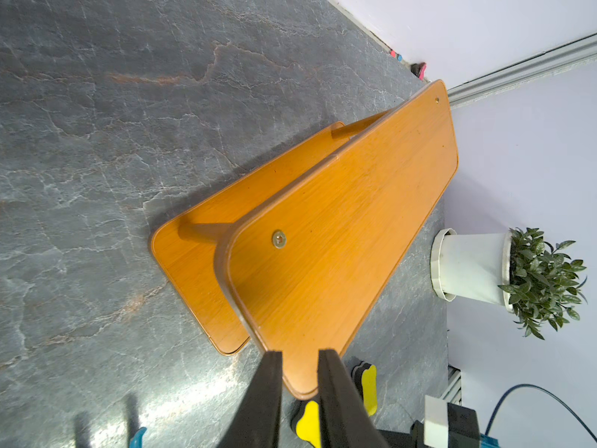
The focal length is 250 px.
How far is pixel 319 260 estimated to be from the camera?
0.137 m

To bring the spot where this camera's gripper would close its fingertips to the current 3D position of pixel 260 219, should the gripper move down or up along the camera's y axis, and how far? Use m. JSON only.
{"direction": "up", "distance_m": 0.051}

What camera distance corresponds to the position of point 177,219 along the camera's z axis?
21.3 cm

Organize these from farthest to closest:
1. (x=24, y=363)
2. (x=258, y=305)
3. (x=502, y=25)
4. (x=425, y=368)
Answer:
(x=425, y=368) → (x=502, y=25) → (x=24, y=363) → (x=258, y=305)

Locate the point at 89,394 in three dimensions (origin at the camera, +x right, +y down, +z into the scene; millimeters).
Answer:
(-152, 116, 181)

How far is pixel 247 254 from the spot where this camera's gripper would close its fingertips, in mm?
44

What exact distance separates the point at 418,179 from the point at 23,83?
0.293 m

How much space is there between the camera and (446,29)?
0.471 meters

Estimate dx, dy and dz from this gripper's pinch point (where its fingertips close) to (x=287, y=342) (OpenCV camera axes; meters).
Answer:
(-0.004, 0.004, 0.026)

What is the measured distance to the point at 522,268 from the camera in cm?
46.7

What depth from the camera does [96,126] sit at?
0.185 metres

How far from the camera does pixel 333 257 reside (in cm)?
14.5

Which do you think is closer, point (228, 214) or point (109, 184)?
point (109, 184)

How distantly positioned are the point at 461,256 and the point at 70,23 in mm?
664

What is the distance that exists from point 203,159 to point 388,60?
1.382 ft

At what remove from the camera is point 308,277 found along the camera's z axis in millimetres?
132

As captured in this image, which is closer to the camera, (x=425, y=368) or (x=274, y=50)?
(x=274, y=50)

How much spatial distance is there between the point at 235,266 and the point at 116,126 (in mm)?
171

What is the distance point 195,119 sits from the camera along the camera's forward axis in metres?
0.233

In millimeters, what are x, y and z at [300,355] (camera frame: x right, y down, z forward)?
(1, 62, 127)

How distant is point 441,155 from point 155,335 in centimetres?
30.7

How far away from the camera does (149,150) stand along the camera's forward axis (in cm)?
20.8

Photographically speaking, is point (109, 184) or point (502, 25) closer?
point (109, 184)

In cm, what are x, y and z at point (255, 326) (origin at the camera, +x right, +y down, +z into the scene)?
(-1.9, 4.2, 11.1)

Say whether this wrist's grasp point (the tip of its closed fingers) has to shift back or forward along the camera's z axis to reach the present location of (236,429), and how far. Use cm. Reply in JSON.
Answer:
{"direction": "back", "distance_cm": 3.7}

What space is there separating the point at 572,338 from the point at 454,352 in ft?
0.839

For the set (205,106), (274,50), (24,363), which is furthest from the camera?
(274,50)
